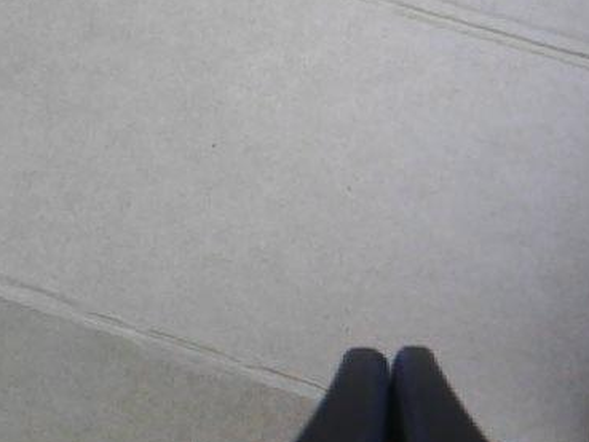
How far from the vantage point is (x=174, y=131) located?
0.209m

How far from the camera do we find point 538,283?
0.195 meters

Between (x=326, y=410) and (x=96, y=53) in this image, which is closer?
(x=326, y=410)

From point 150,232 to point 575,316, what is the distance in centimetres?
11.1

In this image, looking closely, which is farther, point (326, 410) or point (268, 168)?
point (268, 168)

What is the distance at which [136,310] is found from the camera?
21.2 centimetres

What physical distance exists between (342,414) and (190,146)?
12.4 cm

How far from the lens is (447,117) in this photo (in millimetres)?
196

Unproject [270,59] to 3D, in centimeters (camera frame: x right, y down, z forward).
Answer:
(-0.6, -4.2, 20.4)

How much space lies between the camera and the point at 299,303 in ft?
0.675

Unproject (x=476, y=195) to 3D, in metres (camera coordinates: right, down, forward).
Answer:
(0.046, -0.006, 0.196)

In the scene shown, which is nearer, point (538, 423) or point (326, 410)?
point (326, 410)

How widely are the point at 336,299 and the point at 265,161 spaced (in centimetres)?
4.0

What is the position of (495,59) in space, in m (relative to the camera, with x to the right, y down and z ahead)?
(0.050, -0.040, 0.193)

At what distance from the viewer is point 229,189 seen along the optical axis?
0.207m

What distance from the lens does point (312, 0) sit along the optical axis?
0.201 meters

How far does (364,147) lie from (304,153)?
0.016 metres

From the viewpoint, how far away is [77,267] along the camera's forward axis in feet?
0.704

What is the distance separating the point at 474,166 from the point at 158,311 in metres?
0.090

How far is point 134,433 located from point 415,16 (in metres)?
0.129

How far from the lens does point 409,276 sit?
0.658 feet
